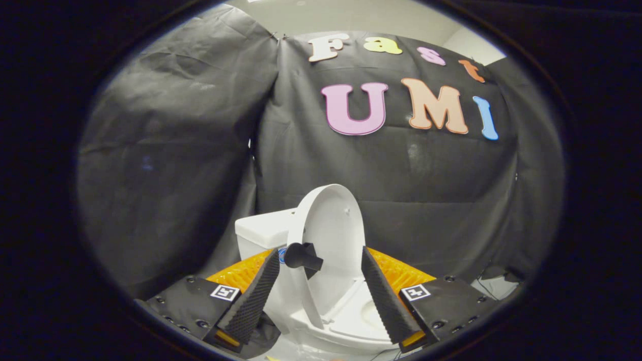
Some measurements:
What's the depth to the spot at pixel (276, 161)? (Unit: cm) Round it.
That's 72 cm.
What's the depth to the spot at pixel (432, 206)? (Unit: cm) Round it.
That's 61 cm.
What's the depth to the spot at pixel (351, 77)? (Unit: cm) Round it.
That's 65 cm.
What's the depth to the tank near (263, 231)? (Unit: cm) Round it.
That's 26 cm.
